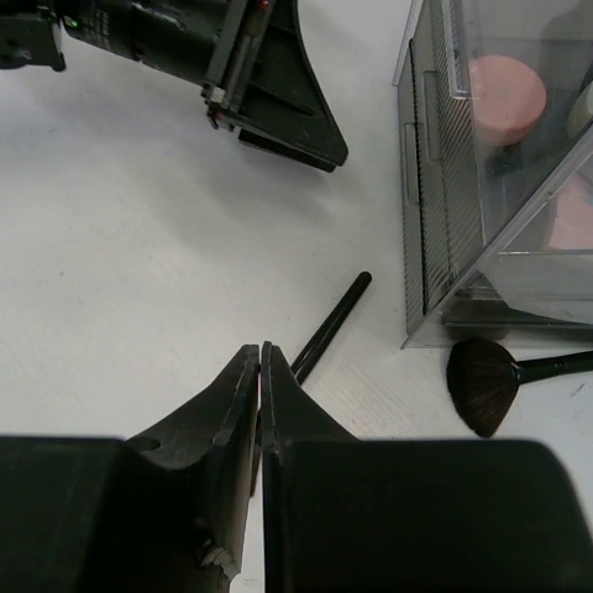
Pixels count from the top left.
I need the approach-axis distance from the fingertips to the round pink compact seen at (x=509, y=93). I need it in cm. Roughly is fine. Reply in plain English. Looking down the gripper's axis, the fingertips are behind the round pink compact seen at (x=509, y=93) by 19 centimeters.
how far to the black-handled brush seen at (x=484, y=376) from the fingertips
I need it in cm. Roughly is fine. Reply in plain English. The separation between the fingertips and the black-handled brush seen at (x=484, y=376) measures 24 centimeters.
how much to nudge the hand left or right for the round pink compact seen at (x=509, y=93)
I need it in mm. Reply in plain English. The side offset from the fingertips to the round pink compact seen at (x=509, y=93) works out to 137 millimeters to the right.
